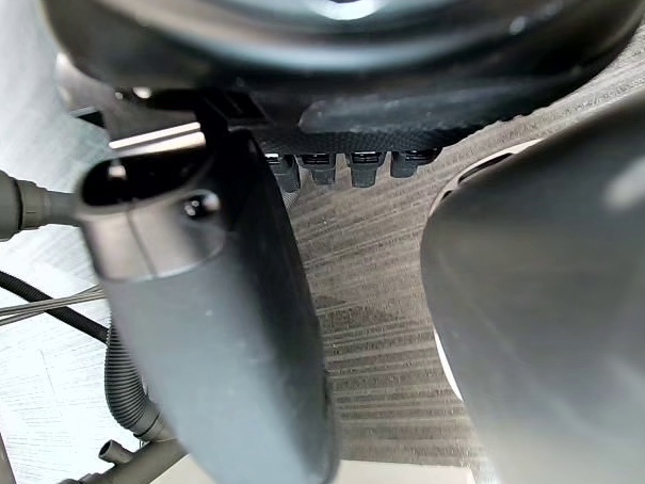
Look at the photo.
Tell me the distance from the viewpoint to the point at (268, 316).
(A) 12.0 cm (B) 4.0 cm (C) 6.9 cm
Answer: (C) 6.9 cm
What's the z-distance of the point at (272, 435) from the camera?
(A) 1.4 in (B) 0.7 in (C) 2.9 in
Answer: (C) 2.9 in
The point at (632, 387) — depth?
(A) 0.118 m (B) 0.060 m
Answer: (A) 0.118 m
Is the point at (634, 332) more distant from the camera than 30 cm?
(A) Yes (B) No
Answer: (B) No
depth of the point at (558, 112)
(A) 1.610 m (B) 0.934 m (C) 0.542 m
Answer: (C) 0.542 m
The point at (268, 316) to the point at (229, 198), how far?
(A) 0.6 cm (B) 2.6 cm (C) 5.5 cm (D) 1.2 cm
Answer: (B) 2.6 cm
